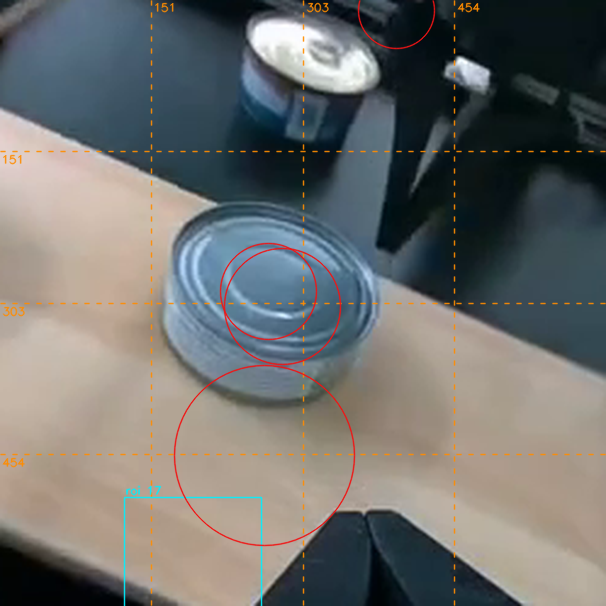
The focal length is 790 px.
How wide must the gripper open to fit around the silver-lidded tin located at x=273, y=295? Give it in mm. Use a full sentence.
To grasp the silver-lidded tin located at x=273, y=295, the gripper must open about 85 millimeters.
